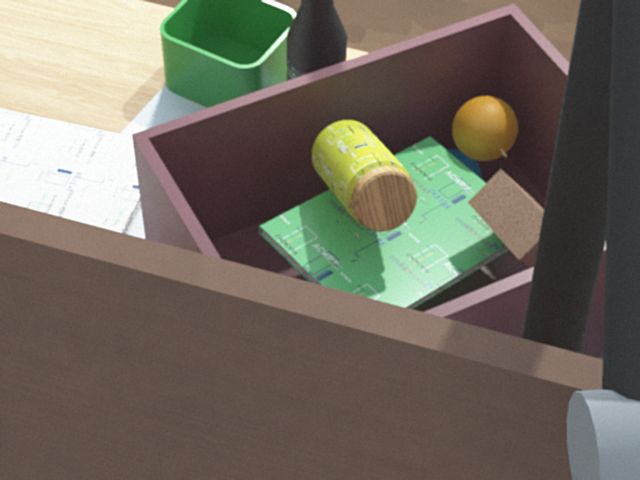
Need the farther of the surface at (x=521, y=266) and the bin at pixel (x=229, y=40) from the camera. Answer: The bin at pixel (x=229, y=40)
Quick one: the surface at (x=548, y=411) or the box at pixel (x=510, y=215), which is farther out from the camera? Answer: The box at pixel (x=510, y=215)
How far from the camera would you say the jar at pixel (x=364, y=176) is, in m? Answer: 1.20 m
